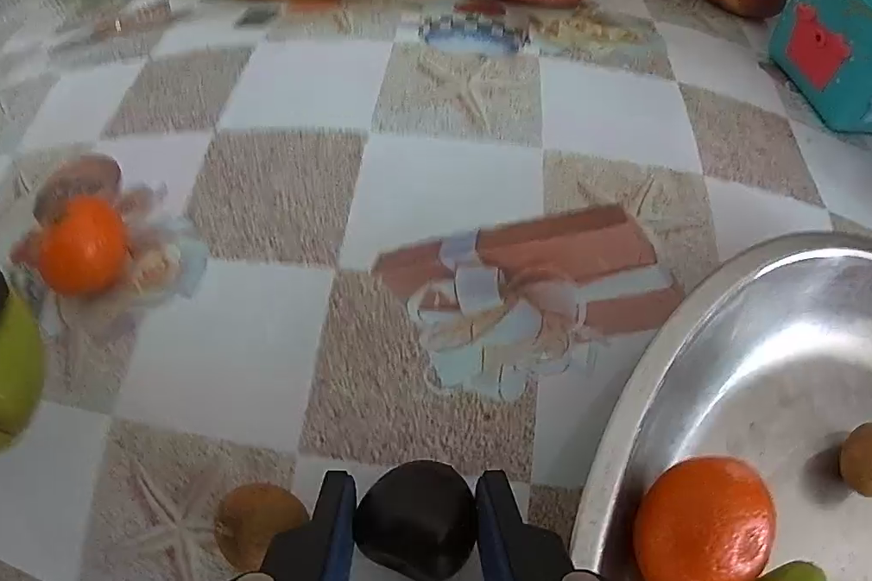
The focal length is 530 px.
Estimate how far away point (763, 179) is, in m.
0.179
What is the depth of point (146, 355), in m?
0.163
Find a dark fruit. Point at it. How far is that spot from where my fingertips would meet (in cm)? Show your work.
Where the fingertips would meet: at (413, 497), depth ≈ 12.9 cm
Dark fruit: at (415, 521), depth ≈ 11.5 cm
Forward = object depth - fingertip depth = 11.5 - 12.9 = -1.4 cm
Right of the fingertips ≈ 0.0 cm
Down from the fingertips ≈ 0.2 cm
Distance = √(forward² + right² + down²) = √((-1.4)² + 0.0² + 0.2²) = 1.4 cm
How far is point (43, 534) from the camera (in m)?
0.139
